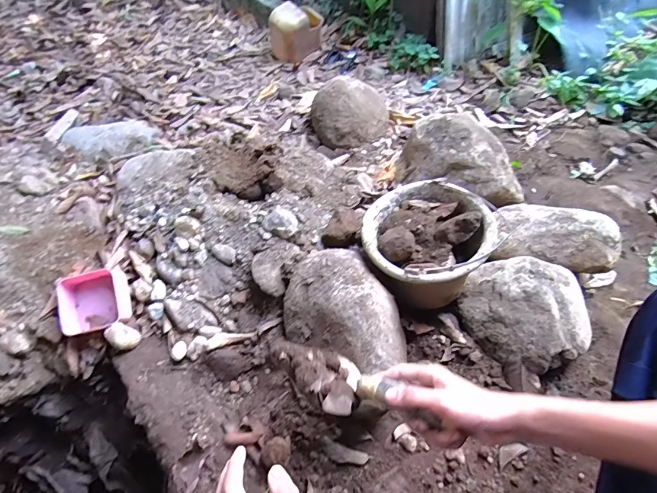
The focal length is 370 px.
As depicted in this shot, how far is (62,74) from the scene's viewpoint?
1.50 metres

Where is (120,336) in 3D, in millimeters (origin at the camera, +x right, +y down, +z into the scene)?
(-396, 172, 708)

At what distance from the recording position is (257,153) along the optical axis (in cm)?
95.1

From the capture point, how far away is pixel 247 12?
1.77m

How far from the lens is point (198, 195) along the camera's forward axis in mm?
822

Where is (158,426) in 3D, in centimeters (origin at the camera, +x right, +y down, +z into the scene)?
(-29.3, 31.1, 64.1)

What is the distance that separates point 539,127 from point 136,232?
1.27 meters

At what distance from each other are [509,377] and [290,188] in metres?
0.59

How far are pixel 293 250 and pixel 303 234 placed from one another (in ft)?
0.23

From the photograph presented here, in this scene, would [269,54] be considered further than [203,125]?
Yes

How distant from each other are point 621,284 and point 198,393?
37.22 inches

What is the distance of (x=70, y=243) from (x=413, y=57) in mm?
1317

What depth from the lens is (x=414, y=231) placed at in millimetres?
715

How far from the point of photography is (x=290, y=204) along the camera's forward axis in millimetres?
803

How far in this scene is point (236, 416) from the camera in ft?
2.21

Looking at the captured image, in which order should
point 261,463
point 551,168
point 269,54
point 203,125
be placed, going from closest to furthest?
point 261,463
point 551,168
point 203,125
point 269,54

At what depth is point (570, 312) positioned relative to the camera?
0.67 metres

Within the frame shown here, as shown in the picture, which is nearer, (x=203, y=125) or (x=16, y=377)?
(x=16, y=377)

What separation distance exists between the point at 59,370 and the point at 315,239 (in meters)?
0.59

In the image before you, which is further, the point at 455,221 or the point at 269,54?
the point at 269,54

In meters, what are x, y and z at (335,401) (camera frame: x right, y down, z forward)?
(0.009, 0.190, 0.456)

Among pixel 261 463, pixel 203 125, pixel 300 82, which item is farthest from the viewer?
pixel 300 82

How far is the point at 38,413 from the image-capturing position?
769mm
